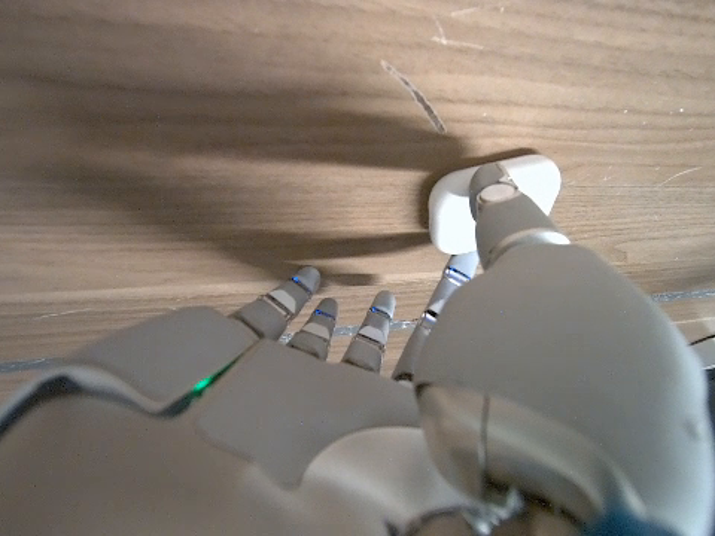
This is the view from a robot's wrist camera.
<question>What's the straight distance from the spot at x=681, y=67 over to the case @ x=458, y=210? Tell me briefly.</question>
<answer>Estimated: 10.0 centimetres.</answer>
<question>What's the straight distance from the spot at x=64, y=45 over to the spot at x=383, y=261? Tell me briefly.</question>
<answer>Estimated: 15.2 centimetres.</answer>
<question>What's the straight distance from the spot at x=431, y=49 over to the spot at x=188, y=277? Tell me briefly.</question>
<answer>Estimated: 15.9 centimetres.</answer>
<question>What's the straight distance from the spot at x=295, y=115 over to the spot at x=163, y=192? Tell me briefly.</question>
<answer>Estimated: 6.4 centimetres.</answer>
<question>how far past the spot at x=295, y=115 is the case @ x=458, y=210, depth-wise
Answer in a sentence.</question>
<answer>The gap is 2.7 centimetres.</answer>
<question>distance from camera to the spot at x=681, y=67? Tell me briefly.</question>
<answer>12.6 centimetres from the camera.</answer>
<question>What's the additional depth of the spot at x=188, y=277 compared with the spot at x=163, y=192? Tell me briefly.</question>
<answer>By about 4.7 centimetres.</answer>
